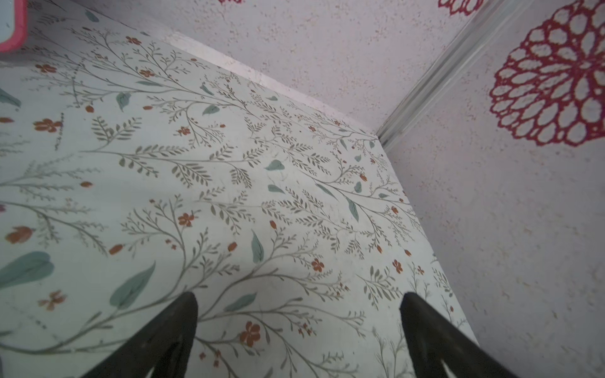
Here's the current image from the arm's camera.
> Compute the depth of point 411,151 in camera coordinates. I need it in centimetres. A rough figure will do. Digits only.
52
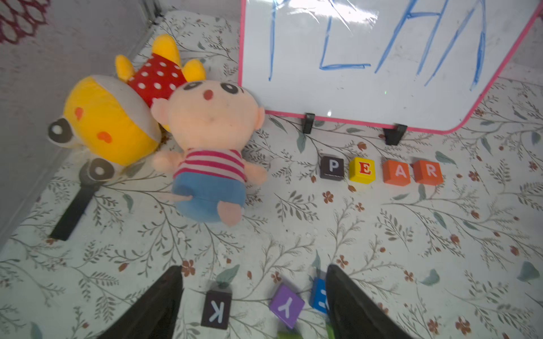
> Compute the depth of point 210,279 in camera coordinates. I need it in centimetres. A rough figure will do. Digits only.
23
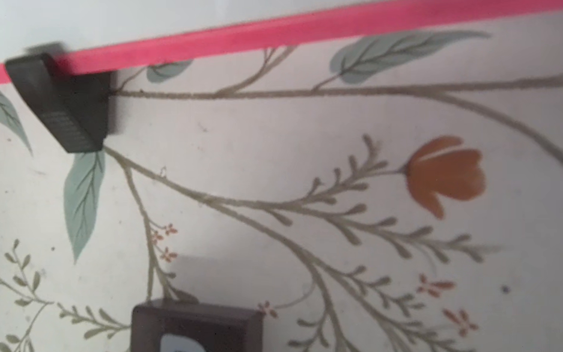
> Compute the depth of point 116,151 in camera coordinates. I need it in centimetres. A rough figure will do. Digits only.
12
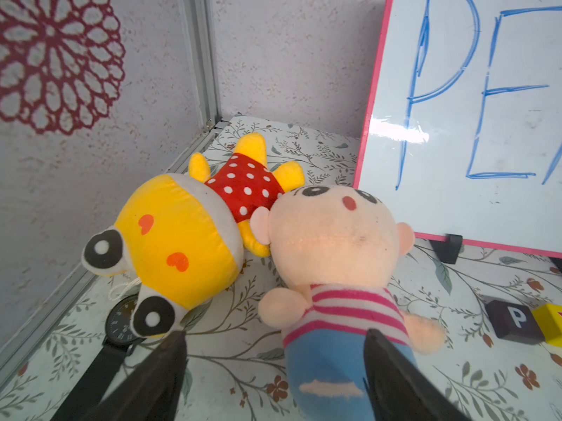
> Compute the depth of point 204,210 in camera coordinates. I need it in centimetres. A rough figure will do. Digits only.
19
